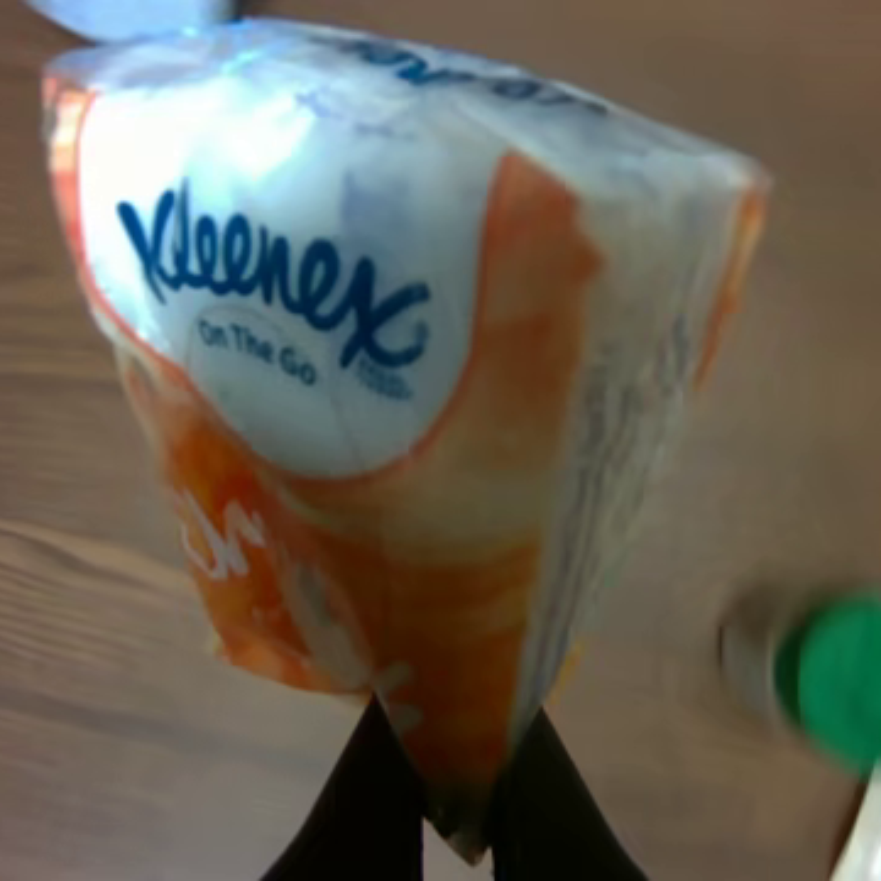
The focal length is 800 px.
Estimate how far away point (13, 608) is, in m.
0.357
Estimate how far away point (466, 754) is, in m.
0.073
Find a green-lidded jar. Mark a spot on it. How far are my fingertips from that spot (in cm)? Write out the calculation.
Where the fingertips would meet: at (478, 728), depth ≈ 9.5 cm
Green-lidded jar: at (838, 659), depth ≈ 29.1 cm
Forward = object depth - fingertip depth = 29.1 - 9.5 = 19.6 cm
Right of the fingertips ≈ 13.2 cm
Down from the fingertips ≈ 4.7 cm
Straight-line distance = sqrt(forward^2 + right^2 + down^2) = sqrt(19.6^2 + 13.2^2 + 4.7^2) = 24.1 cm
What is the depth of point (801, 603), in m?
0.376
